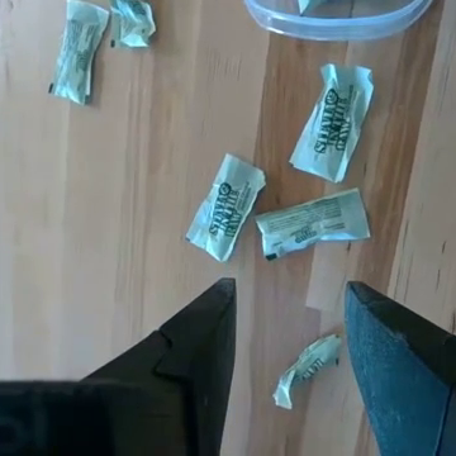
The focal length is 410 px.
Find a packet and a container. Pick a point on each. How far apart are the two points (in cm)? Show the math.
Packet: at (329, 134), depth ~ 22.2 cm
Container: at (345, 19), depth ~ 21.5 cm
Offset in the image plane ~ 6.0 cm
Depth offset = 22.2 - 21.5 = 0.7 cm
Straight-line distance = sqrt(offset in the image plane**2 + depth offset**2) = sqrt(6.0**2 + 0.7**2) = 6.0 cm
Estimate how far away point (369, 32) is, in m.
0.214
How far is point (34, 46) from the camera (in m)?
0.278
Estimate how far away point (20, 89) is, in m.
0.286
